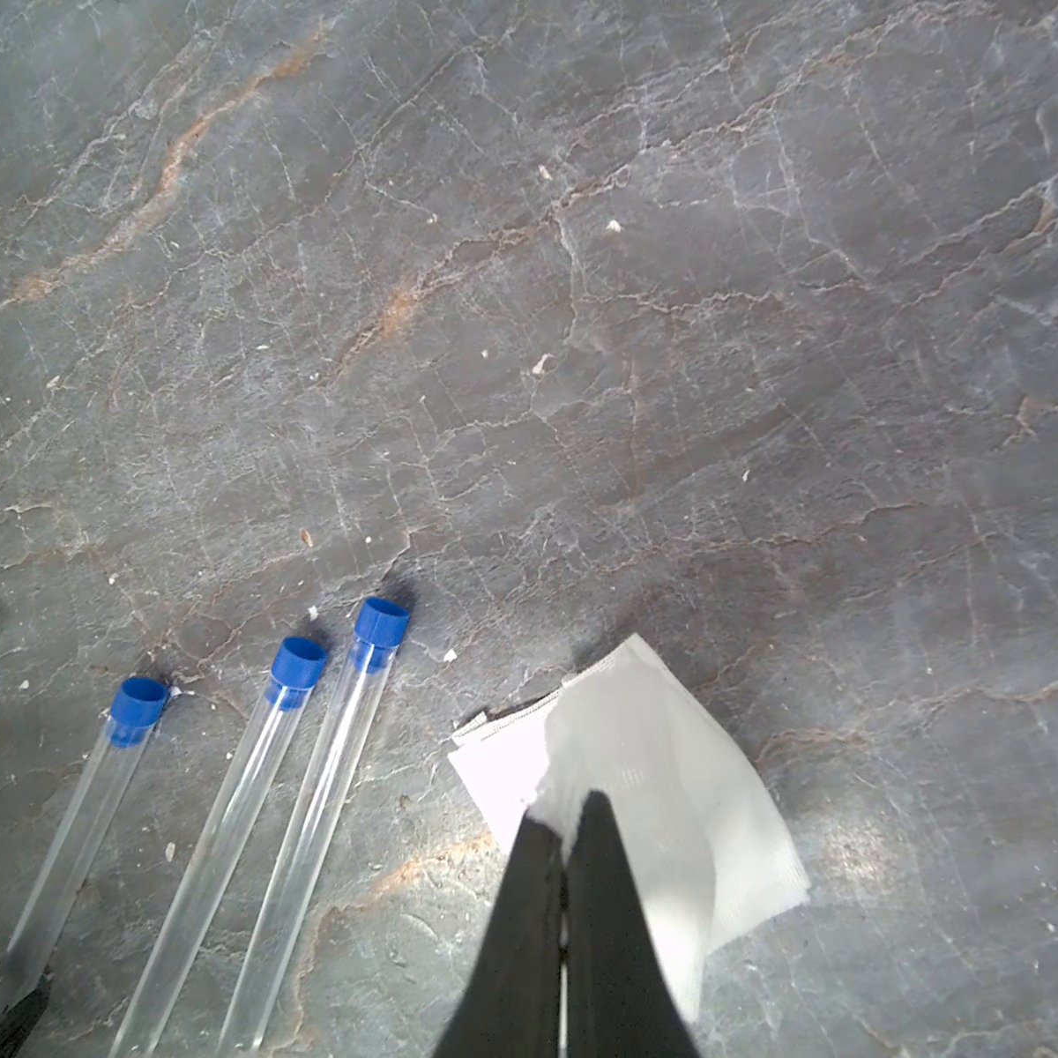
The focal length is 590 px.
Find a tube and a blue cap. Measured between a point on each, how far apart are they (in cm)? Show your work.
Tube: at (381, 626), depth ≈ 19.0 cm
Blue cap: at (140, 699), depth ≈ 21.3 cm
Difference in the image plane ≈ 9.8 cm
Depth difference = 21.3 - 19.0 = 2.3 cm
Distance = sqrt(difference in the image plane^2 + depth difference^2) = sqrt(9.8^2 + 2.3^2) = 10.1 cm
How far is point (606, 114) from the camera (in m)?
0.194
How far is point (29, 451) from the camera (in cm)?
24.2
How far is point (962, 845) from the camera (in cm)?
16.5
